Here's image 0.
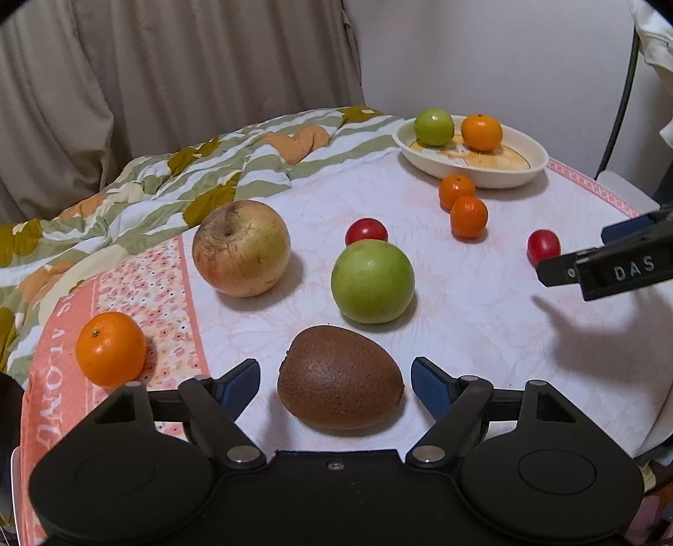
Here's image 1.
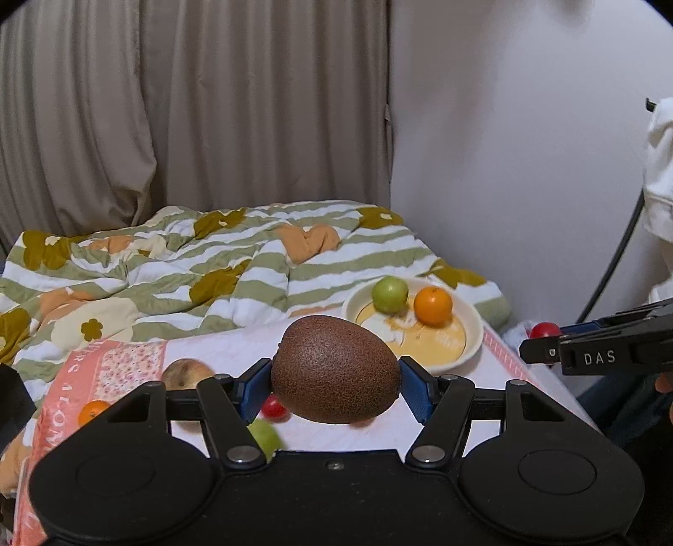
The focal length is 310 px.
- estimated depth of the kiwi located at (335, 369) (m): 0.129
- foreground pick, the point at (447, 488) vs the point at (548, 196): point at (447, 488)
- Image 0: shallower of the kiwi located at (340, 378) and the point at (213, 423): point at (213, 423)
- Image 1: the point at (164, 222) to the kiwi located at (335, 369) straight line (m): 1.274
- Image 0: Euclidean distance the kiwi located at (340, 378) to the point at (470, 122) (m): 0.372
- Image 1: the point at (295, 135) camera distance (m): 1.320
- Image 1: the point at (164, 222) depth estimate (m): 1.137
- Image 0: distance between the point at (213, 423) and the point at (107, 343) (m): 0.151
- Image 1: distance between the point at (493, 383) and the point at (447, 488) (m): 0.368
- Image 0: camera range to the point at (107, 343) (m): 0.167
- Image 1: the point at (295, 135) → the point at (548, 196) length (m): 1.099
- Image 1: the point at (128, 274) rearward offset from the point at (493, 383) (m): 0.493
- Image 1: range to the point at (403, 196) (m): 1.379
